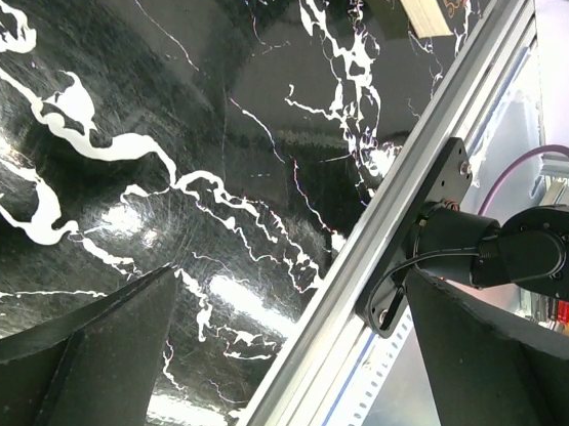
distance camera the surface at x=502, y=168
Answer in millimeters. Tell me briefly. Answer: Along the camera's viewing axis, the surface at x=502, y=168 is 497 millimeters out.
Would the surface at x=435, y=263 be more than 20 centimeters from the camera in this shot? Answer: yes
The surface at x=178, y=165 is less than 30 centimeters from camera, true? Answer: yes
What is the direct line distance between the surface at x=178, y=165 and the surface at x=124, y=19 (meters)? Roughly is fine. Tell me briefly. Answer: Going straight from the surface at x=178, y=165 to the surface at x=124, y=19 covers 0.07 meters.
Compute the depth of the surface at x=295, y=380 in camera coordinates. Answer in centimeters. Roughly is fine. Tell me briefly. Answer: Measured from the camera, the surface at x=295, y=380 is 31 centimeters away.
